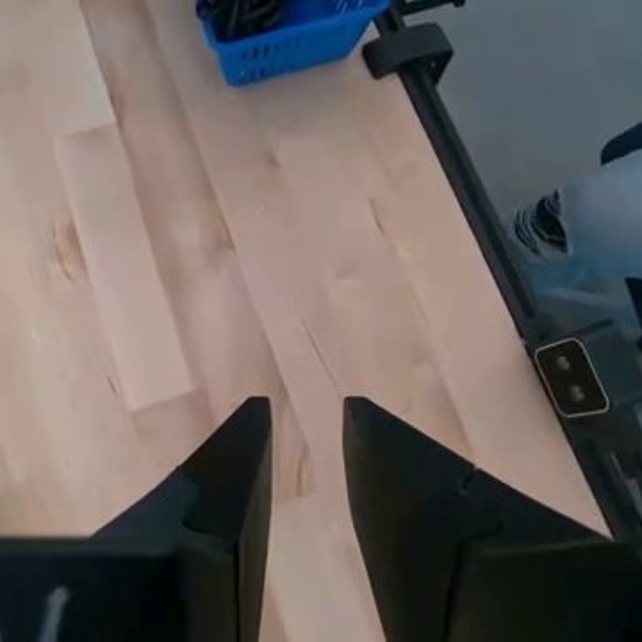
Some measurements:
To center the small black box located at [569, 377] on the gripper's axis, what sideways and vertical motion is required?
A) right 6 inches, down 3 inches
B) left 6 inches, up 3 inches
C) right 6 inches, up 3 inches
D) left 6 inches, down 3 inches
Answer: A
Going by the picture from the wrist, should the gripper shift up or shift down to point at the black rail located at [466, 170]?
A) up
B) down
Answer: A
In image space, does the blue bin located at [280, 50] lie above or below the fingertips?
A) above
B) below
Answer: A
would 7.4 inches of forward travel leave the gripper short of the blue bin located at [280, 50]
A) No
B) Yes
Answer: B
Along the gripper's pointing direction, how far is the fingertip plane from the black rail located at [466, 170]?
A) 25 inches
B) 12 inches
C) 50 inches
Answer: B
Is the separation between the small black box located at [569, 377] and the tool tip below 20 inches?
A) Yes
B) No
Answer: A
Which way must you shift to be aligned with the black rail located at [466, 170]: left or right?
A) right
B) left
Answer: A
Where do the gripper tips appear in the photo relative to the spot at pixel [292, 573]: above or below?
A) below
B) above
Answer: B
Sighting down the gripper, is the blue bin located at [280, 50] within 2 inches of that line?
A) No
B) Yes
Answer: A
